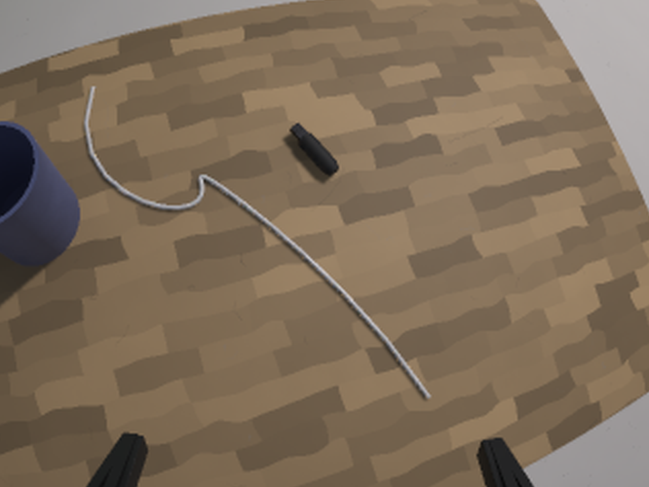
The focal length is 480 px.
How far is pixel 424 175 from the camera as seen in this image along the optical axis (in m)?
0.37

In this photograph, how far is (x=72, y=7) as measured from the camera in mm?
365

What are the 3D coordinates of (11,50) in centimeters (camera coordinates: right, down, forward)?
(-27.4, -17.5, 34.3)

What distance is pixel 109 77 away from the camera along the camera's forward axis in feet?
1.14

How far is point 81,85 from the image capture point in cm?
34.2

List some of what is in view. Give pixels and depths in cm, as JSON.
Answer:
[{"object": "plug", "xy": [315, 151], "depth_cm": 34.2}]

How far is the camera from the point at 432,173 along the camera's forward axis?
368mm

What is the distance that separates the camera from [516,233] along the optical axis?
0.37m

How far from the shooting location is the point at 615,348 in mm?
353

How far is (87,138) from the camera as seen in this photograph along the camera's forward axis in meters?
0.33
